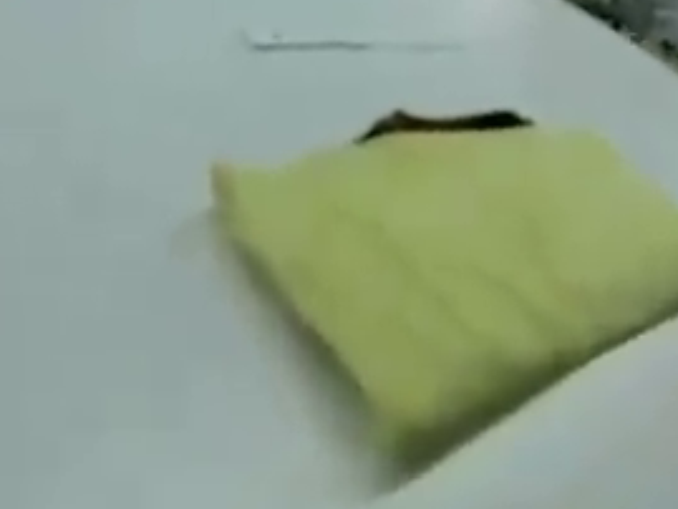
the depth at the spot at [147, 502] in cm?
18.2 centimetres
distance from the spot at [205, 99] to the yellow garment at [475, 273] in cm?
26.6 centimetres
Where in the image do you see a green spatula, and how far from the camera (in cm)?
not found
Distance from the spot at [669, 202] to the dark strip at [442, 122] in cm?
19.8 centimetres
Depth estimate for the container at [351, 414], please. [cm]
no container in this image
